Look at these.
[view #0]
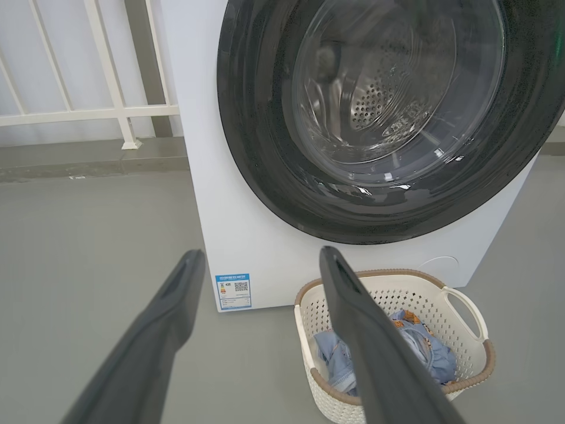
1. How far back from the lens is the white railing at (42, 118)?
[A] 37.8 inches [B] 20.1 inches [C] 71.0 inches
A
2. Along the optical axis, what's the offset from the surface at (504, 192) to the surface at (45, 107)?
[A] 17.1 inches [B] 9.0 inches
A
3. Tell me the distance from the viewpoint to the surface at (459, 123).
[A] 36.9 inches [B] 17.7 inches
B
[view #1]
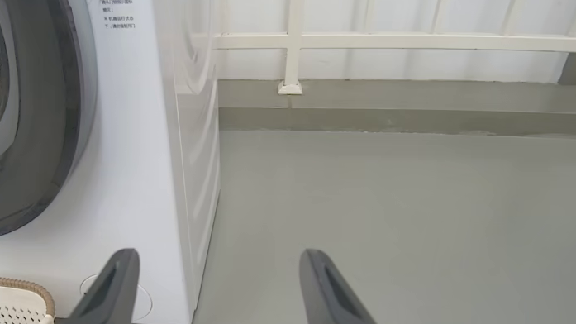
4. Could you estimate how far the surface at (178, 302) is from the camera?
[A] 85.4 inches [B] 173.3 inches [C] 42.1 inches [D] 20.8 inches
D
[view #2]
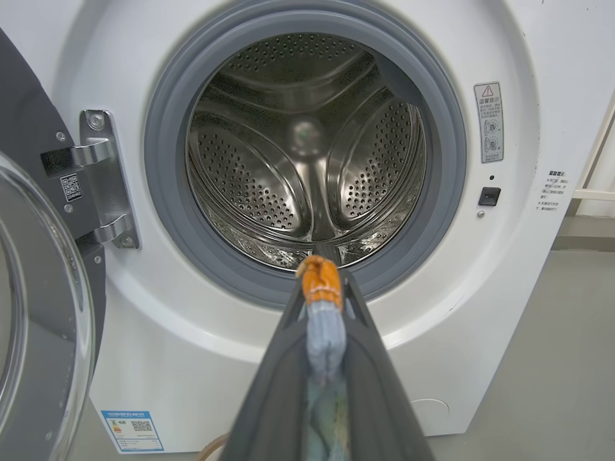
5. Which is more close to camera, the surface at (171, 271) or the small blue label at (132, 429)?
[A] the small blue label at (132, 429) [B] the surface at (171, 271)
B
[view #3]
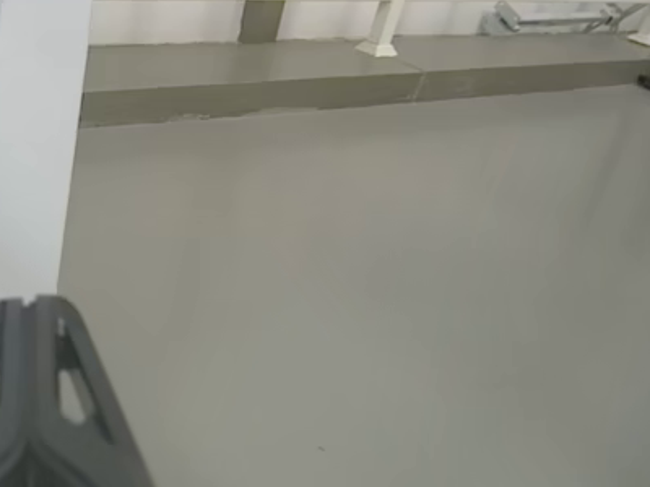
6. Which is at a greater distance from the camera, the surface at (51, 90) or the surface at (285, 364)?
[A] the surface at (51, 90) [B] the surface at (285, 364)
B
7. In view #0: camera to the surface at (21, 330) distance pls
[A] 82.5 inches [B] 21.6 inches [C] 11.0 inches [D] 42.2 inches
B
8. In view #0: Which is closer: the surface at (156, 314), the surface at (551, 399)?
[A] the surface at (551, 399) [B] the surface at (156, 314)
B
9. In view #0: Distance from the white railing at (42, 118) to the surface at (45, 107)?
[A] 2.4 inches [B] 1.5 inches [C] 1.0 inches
B
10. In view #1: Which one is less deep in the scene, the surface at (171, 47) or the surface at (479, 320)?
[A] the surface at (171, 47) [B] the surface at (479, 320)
A
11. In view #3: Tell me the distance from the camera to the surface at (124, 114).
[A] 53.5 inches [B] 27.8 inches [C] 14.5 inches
A
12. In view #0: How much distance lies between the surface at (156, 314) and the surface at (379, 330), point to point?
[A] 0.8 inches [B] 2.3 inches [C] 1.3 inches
B
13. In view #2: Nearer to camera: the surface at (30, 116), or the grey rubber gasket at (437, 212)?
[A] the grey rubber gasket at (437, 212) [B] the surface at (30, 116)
B
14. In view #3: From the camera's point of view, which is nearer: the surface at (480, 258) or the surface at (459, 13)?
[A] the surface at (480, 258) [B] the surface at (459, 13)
A
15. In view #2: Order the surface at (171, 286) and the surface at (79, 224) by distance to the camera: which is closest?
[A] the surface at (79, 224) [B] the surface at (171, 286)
A
